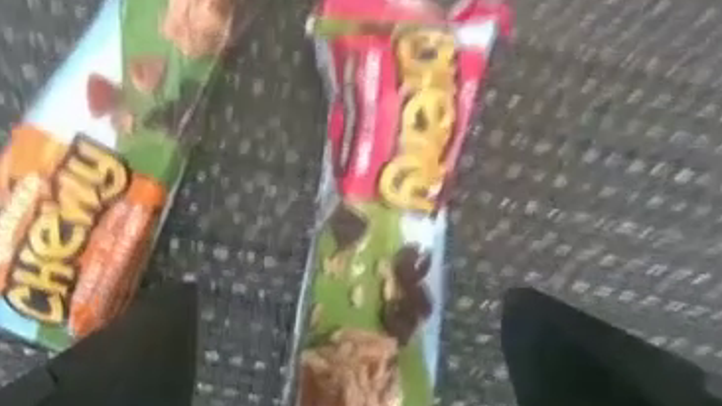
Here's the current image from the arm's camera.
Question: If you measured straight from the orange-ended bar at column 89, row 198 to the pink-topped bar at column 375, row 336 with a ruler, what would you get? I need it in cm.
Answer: 5.5 cm

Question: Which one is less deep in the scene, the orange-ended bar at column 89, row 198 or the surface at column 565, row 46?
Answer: The orange-ended bar at column 89, row 198

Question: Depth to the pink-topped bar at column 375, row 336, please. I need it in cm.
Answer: 10.6 cm

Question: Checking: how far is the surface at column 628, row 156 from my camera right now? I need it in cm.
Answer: 14.1 cm

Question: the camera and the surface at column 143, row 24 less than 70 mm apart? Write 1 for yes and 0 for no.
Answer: 0

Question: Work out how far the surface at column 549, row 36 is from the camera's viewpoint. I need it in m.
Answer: 0.141 m

